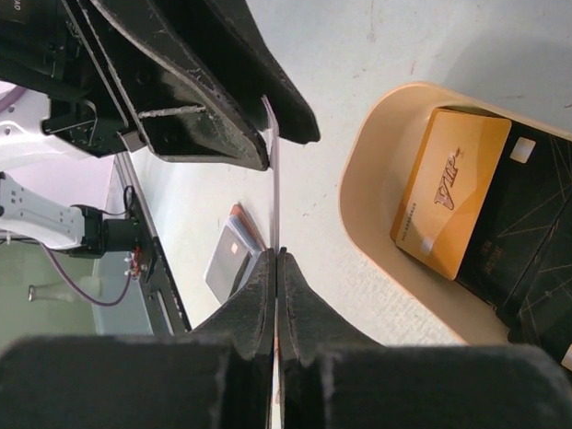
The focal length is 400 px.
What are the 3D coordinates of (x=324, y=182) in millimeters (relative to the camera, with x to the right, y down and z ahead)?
(32, -26, 333)

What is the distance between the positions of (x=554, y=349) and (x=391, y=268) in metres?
0.084

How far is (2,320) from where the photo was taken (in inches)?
44.71

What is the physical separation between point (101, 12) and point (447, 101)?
17.7cm

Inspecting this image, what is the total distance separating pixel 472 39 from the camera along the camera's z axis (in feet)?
0.750

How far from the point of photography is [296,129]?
0.156m

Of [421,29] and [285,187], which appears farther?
[285,187]

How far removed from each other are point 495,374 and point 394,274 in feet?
0.638

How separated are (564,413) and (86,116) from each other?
314 mm

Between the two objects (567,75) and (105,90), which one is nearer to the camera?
(567,75)

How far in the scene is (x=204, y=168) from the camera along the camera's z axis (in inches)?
20.93

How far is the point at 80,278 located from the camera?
1089 mm

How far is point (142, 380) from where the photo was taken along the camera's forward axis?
1.21 inches

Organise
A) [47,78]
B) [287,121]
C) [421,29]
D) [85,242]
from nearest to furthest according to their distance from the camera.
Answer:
[287,121]
[47,78]
[421,29]
[85,242]

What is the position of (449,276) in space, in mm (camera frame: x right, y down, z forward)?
(86, 33, 210)

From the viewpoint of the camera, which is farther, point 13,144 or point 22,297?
point 22,297

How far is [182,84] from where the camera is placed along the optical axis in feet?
0.542

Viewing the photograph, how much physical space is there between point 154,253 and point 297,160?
1.372 feet

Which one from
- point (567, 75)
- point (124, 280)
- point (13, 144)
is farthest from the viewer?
point (124, 280)

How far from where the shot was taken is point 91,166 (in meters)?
0.963

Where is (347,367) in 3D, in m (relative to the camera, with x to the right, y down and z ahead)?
(0.005, 0.012, 0.032)

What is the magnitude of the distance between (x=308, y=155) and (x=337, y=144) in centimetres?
3.8

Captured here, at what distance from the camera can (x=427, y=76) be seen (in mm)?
253
